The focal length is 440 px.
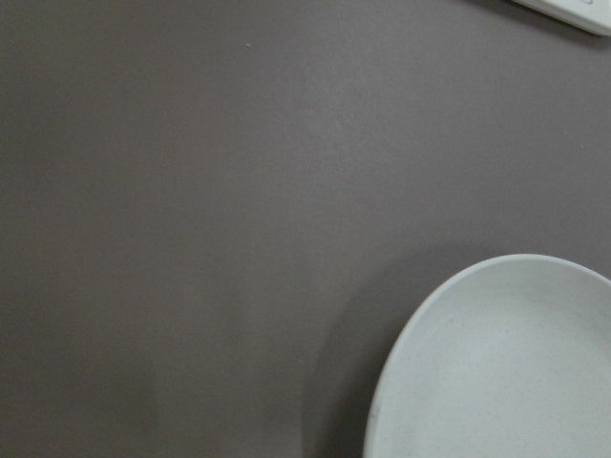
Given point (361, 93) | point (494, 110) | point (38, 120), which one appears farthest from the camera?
point (494, 110)

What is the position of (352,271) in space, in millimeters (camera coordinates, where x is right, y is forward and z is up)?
(26, 245, -22)

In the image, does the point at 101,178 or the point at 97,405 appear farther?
the point at 101,178

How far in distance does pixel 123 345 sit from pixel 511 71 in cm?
31.1

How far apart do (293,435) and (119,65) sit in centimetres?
21.1

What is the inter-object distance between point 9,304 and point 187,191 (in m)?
0.09

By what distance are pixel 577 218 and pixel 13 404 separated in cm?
34.0

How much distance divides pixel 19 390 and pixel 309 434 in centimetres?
13.0

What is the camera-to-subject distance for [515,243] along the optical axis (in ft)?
0.93

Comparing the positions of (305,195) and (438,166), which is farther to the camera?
(438,166)

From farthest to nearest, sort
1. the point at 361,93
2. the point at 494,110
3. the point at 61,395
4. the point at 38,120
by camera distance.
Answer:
the point at 494,110, the point at 361,93, the point at 38,120, the point at 61,395

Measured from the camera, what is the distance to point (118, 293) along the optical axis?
0.683 feet

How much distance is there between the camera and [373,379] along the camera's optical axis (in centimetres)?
23.1

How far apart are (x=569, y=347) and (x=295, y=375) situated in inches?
6.54

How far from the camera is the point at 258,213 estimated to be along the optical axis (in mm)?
238

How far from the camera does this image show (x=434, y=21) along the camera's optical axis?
31.4cm

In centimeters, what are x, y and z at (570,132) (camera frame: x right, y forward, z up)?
(19.4, 32.4, 7.3)

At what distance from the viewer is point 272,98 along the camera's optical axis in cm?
25.9

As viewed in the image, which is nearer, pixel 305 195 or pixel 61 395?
pixel 61 395

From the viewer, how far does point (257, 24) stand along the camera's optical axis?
27.1 centimetres

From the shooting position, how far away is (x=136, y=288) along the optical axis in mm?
211

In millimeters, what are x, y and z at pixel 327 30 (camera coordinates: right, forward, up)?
(14, 285, 130)

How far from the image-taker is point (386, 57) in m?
0.29
